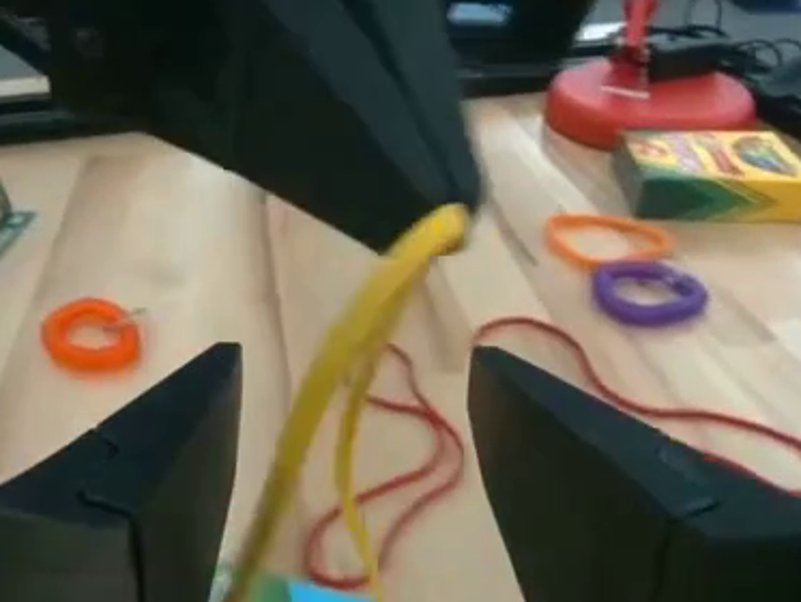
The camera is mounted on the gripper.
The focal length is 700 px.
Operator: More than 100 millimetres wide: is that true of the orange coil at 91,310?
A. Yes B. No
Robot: B
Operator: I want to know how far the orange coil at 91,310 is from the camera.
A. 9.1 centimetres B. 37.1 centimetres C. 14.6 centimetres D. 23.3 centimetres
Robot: B
